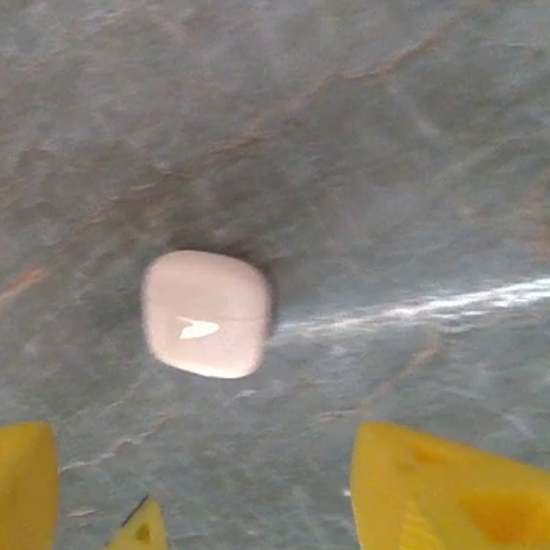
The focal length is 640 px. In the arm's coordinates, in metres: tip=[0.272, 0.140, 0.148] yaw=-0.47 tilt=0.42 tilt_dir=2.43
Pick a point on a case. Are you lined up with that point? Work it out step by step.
Case: pixel (205, 313)
Going straight down, the gripper lands at: (363, 188)
Gap right in the picture: about -0.047 m
Gap up in the picture: about -0.045 m
Picture right, in the arm's axes = (cos(yaw), sin(yaw)) = (cos(-0.47), sin(-0.47)) = (0.892, -0.453)
Picture up, in the arm's axes = (-sin(yaw), cos(yaw)) = (0.453, 0.892)
Move = gap right * picture right + gap up * picture up = -0.047 * (0.892, -0.453) + (-0.045) * (0.453, 0.892) = (-0.062, -0.019) m
New position = tip + move = (0.272, 0.140) + (-0.062, -0.019) = (0.210, 0.121) m
Length of the move = sqrt((-0.062)^2 + (-0.019)^2) = 0.065 m
Lined up (within 0.02 m)? 0.065 >= 0.02, so no
